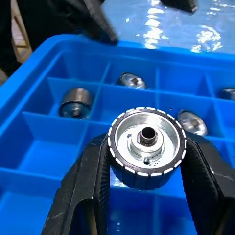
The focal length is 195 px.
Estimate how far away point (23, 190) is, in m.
0.12
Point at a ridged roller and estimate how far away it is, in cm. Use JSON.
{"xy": [147, 147], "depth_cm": 8.0}
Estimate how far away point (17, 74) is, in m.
0.15
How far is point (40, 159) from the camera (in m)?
0.15
